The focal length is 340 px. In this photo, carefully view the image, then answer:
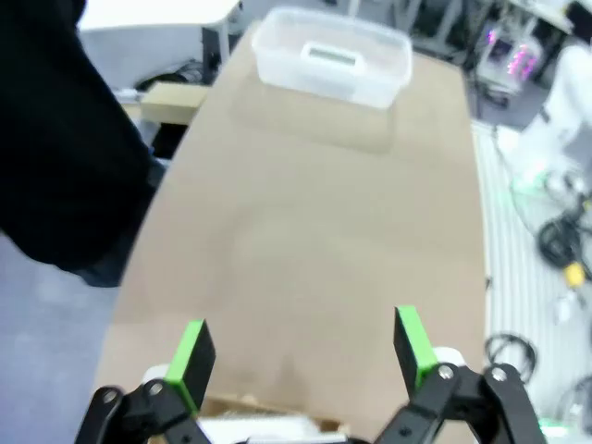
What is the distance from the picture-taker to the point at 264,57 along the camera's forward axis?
0.61m

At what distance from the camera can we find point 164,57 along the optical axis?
206.2cm

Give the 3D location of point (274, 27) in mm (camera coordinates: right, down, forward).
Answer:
(-57, -460, 678)

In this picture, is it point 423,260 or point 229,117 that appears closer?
point 423,260

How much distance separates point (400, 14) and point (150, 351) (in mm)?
2783

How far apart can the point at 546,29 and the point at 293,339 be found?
10.279 feet

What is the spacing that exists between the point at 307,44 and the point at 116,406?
0.78 meters

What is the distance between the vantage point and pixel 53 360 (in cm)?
119.6

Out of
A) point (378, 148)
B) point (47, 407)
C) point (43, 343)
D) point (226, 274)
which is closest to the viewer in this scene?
point (226, 274)

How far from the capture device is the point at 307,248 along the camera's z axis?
0.53 metres

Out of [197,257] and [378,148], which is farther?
[378,148]

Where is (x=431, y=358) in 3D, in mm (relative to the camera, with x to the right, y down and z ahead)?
(44, 43, 100)

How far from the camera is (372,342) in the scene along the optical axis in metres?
0.47

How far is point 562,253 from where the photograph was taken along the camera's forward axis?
27.20 inches

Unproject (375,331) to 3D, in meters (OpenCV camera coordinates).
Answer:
(0.115, 0.156, 0.481)

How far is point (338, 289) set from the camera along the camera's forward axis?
0.51 m

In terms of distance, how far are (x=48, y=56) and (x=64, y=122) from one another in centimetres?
11.4

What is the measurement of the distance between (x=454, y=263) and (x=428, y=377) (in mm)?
507

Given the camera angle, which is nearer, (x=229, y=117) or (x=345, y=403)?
(x=345, y=403)

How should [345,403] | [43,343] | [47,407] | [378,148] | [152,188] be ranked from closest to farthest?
[345,403]
[378,148]
[152,188]
[47,407]
[43,343]

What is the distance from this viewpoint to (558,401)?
1.782 ft

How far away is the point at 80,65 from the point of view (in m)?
0.42

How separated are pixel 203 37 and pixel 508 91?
7.277ft
